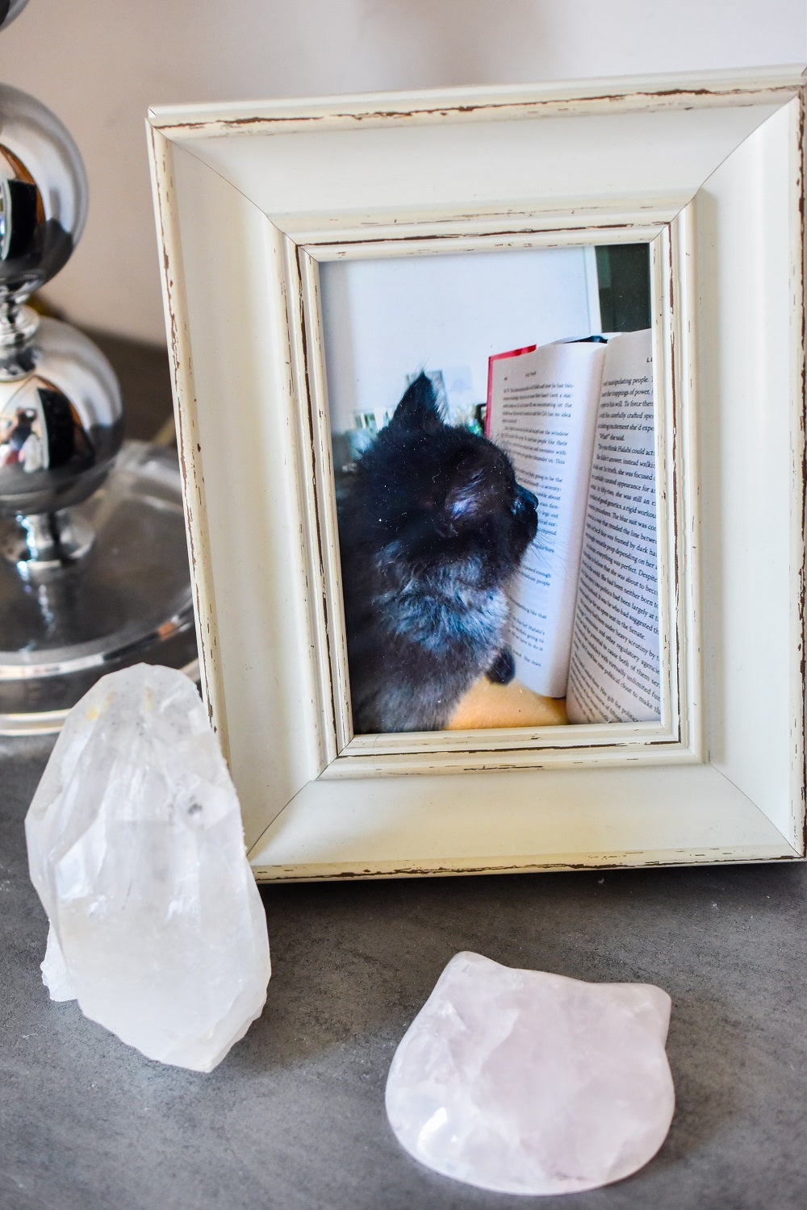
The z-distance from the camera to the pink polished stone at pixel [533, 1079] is 387 mm.
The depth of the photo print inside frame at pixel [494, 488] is 462 mm.
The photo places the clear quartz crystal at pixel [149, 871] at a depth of 403 mm.
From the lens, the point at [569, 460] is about 460 mm away.
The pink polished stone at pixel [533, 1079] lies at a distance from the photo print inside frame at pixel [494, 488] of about 169 mm.
